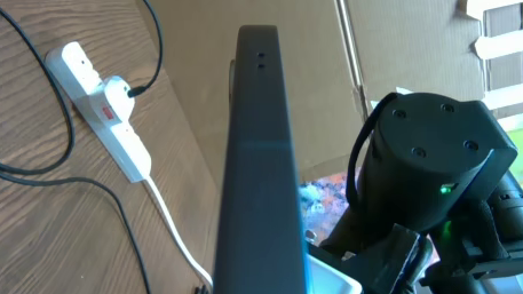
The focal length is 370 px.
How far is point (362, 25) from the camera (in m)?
0.863
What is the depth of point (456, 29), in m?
0.874
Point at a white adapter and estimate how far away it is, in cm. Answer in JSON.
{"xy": [104, 104], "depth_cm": 45.8}
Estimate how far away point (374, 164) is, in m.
0.198
